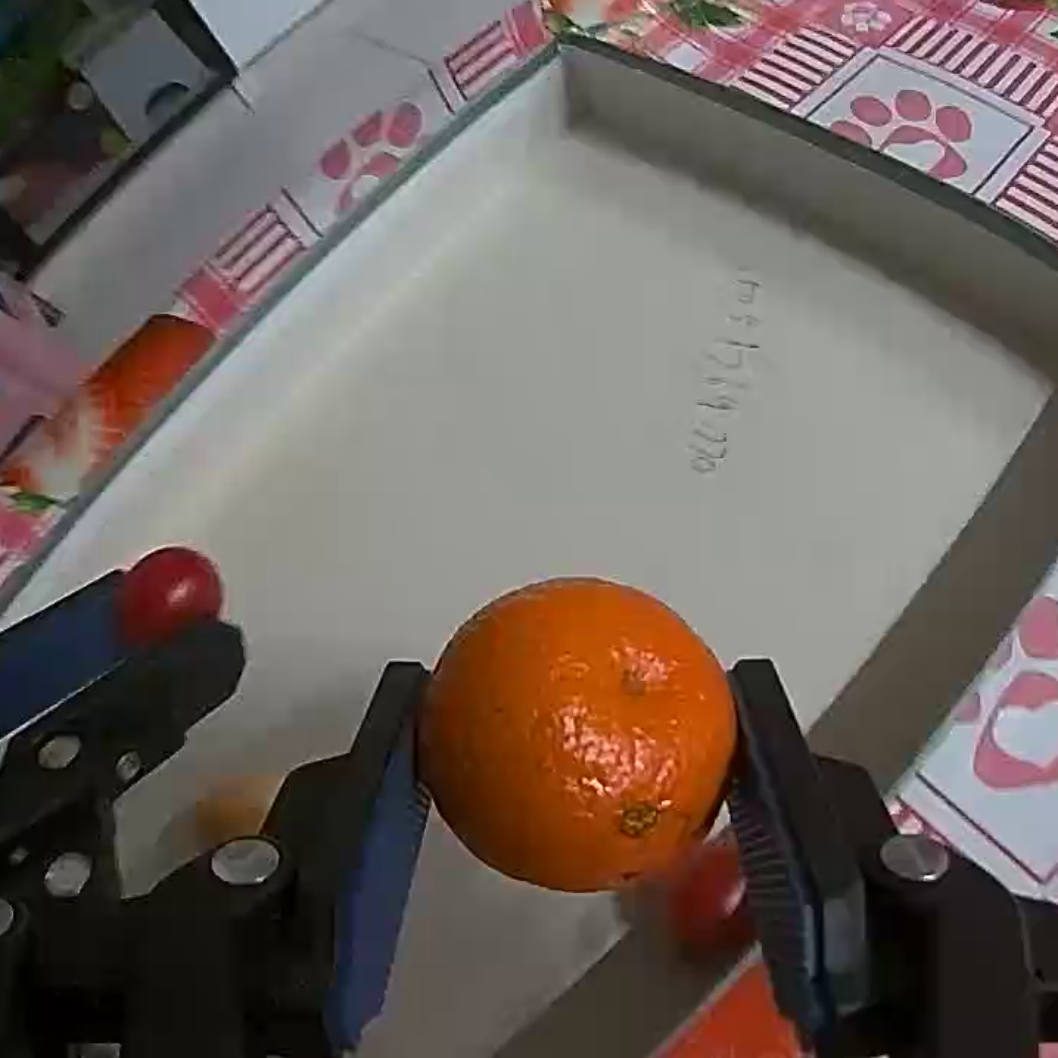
Suppose a cable pulls the orange at (576,734) and the small red fruit at (174,588) toward the lens at the same speed. Does the orange at (576,734) arrive first?
Answer: yes
If the orange at (576,734) stays put and the small red fruit at (174,588) is nudged so they separate, which way is the small red fruit at (174,588) nudged, left or right, as the camera sees it?
Answer: left
If the gripper always grabs whichever remaining object is closest to the camera, would it grab the small red fruit at (174,588) earlier than the orange at (576,734)?
Answer: no
If a laser pointer held at the small red fruit at (174,588) put its dot on the orange at (576,734), in which direction across the image was it shining, left or right?
Answer: right
